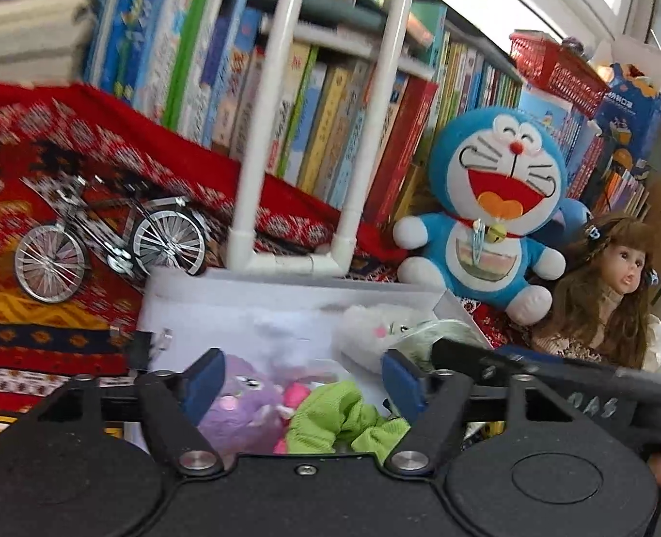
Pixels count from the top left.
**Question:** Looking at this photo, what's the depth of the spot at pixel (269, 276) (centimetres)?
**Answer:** 31.7 centimetres

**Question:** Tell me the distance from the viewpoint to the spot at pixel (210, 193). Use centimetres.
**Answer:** 30.1 centimetres

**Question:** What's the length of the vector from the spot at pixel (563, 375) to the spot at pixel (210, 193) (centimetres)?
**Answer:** 29.2 centimetres

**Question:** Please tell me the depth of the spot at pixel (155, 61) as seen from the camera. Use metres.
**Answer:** 0.239 metres

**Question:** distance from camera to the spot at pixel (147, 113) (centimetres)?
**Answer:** 26.1 centimetres

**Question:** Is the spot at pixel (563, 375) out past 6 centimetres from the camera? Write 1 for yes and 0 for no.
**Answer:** 1

